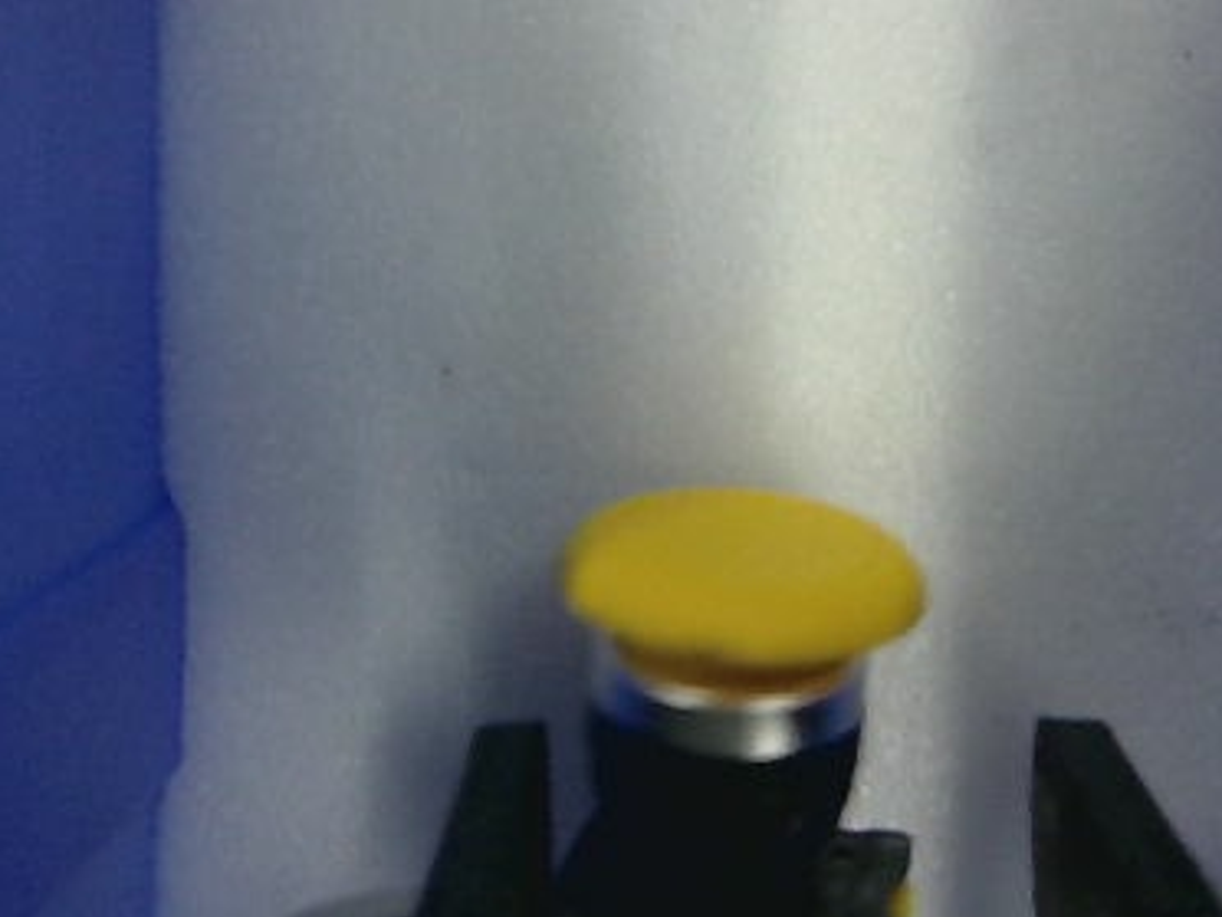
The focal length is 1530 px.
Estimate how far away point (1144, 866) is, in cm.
12.5
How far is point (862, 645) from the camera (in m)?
0.17
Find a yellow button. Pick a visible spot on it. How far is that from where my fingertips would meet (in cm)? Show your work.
Where the fingertips would meet: at (789, 810), depth ≈ 16.0 cm
Yellow button: at (717, 586), depth ≈ 16.5 cm
Ahead = object depth - fingertip depth = 16.5 - 16.0 = 0.5 cm
Right of the fingertips ≈ -0.7 cm
Down from the fingertips ≈ -2.2 cm
Total distance = √(ahead² + right² + down²) = √(0.5² + (-0.7)² + (-2.2)²) = 2.4 cm
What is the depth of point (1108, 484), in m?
0.18
